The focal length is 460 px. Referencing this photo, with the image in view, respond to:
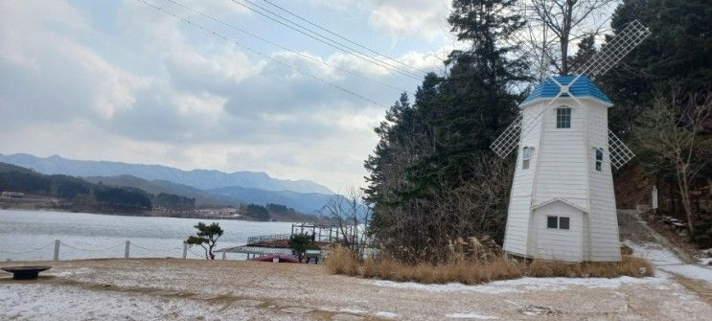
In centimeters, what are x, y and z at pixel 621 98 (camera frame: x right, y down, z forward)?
(1674, -393, 2883)

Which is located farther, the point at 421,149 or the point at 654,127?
the point at 421,149

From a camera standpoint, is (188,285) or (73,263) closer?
(188,285)

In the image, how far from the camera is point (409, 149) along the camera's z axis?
3030cm

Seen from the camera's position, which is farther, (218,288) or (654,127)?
(654,127)

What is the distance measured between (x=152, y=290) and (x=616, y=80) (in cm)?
2932

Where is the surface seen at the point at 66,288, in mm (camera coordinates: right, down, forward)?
(-5021, 2228, 7930)

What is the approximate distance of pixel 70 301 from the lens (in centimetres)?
693

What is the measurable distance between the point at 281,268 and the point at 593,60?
40.0 ft

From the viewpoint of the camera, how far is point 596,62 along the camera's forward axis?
50.5 ft

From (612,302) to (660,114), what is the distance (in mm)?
14822

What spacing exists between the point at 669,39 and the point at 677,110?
12.2 feet

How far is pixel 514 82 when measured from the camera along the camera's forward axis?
20172 mm

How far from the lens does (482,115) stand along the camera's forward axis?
19.6 meters

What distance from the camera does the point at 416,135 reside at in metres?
33.7

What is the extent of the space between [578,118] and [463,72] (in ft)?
24.6

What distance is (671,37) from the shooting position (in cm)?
2231

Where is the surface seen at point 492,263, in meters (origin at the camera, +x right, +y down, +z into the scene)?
(3.52, 2.65, 11.81)

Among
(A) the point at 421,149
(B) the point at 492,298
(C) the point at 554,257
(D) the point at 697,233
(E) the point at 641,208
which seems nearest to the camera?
(B) the point at 492,298

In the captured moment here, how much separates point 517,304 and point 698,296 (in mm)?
4142

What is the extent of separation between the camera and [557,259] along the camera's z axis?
12.7 meters

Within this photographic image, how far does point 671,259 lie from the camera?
16094 millimetres

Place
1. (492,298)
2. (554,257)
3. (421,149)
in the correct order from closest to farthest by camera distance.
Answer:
(492,298)
(554,257)
(421,149)
